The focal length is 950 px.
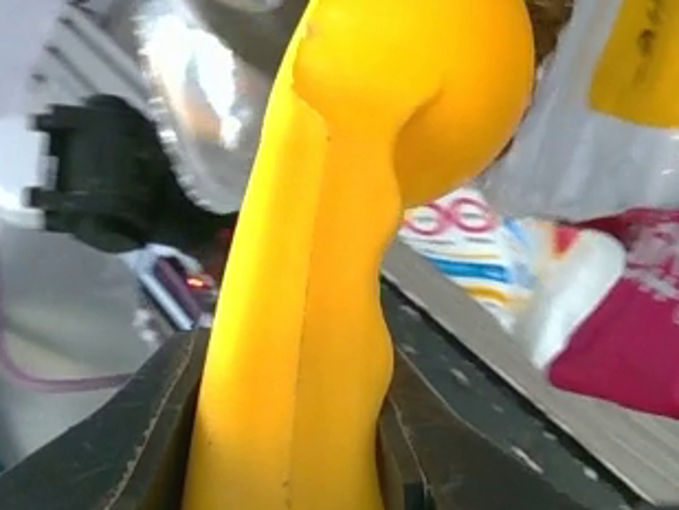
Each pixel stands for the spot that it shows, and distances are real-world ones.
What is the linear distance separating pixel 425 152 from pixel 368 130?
1.7 cm

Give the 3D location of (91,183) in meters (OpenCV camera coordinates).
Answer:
(-0.148, -0.042, 0.559)

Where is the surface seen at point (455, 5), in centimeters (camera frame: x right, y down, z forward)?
(1.9, -4.2, 16.0)

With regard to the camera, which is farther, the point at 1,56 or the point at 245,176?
the point at 1,56

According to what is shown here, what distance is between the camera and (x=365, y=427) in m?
0.108

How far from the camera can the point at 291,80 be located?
0.150 m

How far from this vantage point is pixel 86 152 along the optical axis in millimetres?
564

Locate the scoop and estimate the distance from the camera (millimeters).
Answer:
(350, 203), 132 millimeters

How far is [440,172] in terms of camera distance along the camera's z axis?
163mm

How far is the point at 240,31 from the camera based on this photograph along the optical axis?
0.998 feet

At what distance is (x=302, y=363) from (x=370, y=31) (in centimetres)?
6.8

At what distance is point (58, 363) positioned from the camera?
0.796 meters

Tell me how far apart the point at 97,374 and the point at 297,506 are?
0.688 m

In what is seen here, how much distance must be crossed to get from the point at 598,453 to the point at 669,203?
275 mm

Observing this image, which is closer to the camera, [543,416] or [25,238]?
[543,416]

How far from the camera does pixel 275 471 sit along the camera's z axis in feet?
0.326

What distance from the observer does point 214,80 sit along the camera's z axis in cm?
29.6

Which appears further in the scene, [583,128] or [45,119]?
[45,119]
